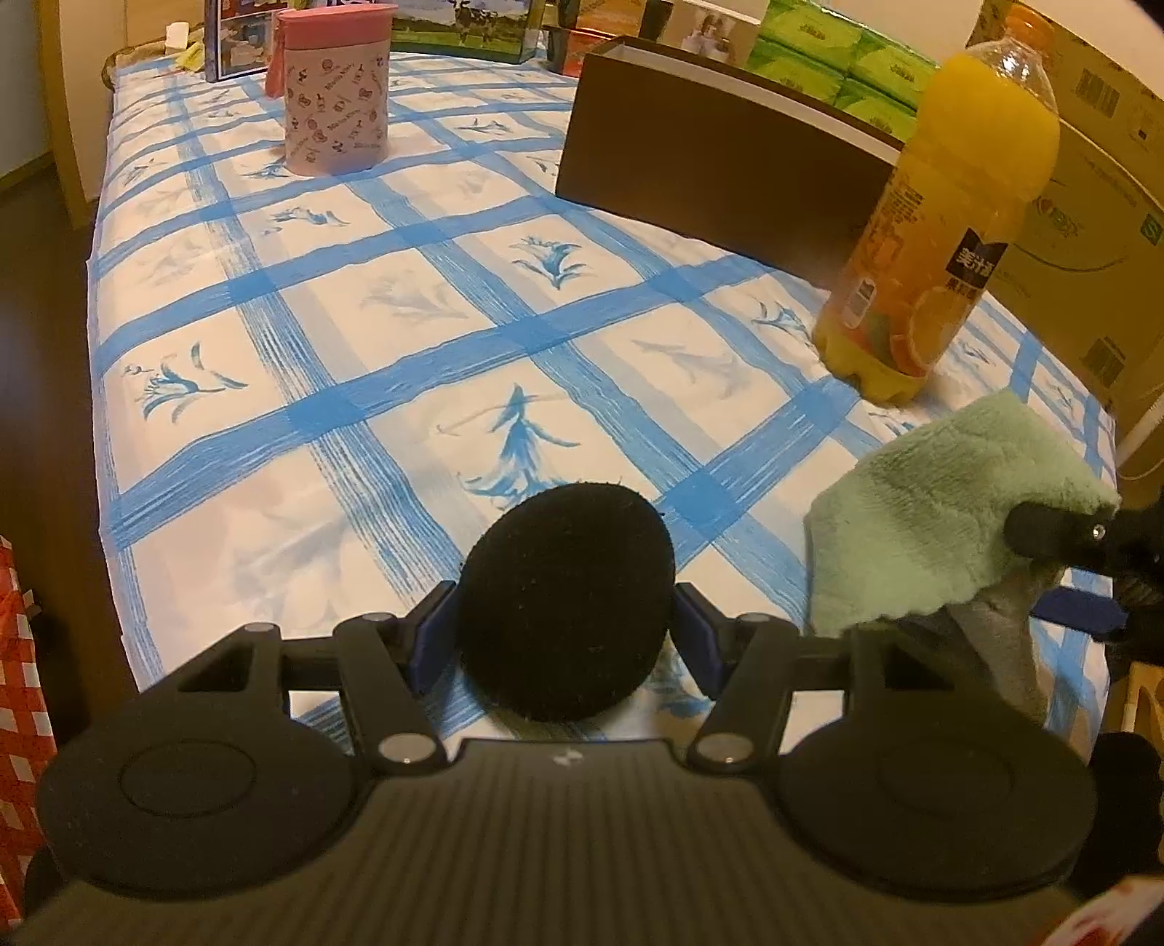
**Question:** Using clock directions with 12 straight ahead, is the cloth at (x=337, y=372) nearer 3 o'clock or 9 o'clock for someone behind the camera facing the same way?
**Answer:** 9 o'clock

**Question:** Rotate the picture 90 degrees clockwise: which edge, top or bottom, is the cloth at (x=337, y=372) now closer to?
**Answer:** top

